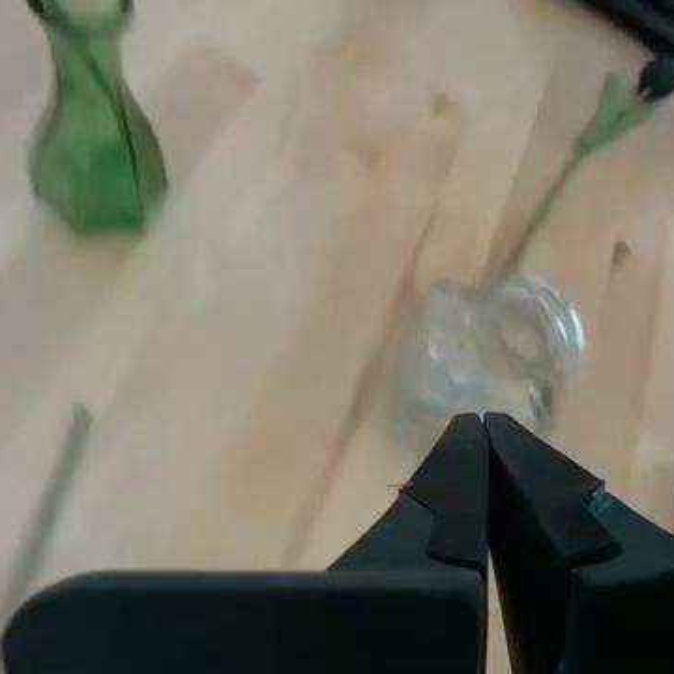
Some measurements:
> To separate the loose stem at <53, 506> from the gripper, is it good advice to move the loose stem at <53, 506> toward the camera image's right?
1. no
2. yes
1
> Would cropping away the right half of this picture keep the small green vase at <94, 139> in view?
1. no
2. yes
2
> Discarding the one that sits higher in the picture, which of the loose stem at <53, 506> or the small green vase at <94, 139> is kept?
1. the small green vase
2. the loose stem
2
